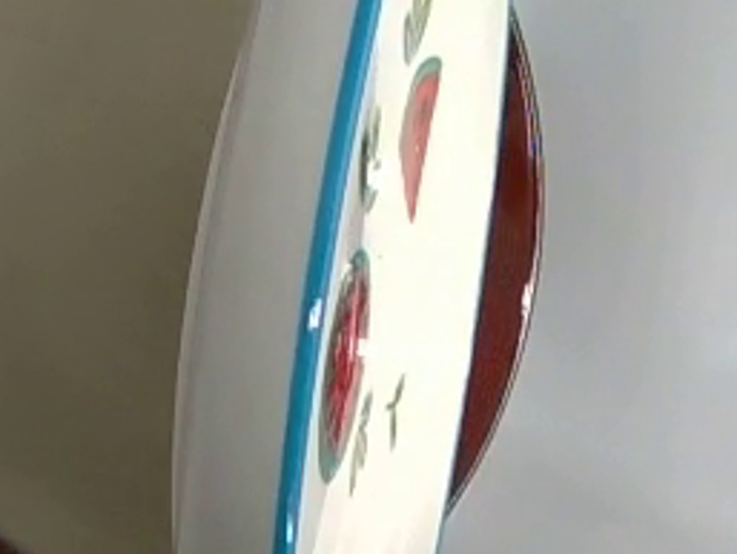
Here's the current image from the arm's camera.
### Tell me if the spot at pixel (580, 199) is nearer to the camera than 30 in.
Yes.

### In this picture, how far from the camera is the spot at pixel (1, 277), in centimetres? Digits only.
22.3

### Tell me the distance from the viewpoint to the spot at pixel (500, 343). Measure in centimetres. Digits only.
31.8

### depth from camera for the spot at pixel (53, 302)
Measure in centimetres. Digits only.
23.2

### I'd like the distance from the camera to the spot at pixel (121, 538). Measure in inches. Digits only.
9.7

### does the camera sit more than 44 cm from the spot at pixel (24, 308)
No.

